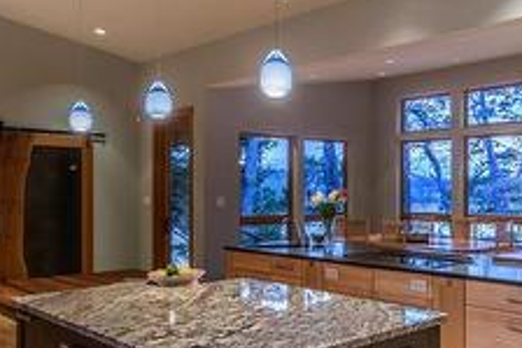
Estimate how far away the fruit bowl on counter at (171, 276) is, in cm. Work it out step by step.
Opposite edges: (146, 277), (203, 275)
True span ≈ 27.2 cm
Apparent span = sqrt((203 - 146)^2 + (277 - 275)^2) = 57 px
Focal length ≈ 600 px
Distance = focal length * true span / apparent span = 600 * 27.2 / 57 = 286.3 cm
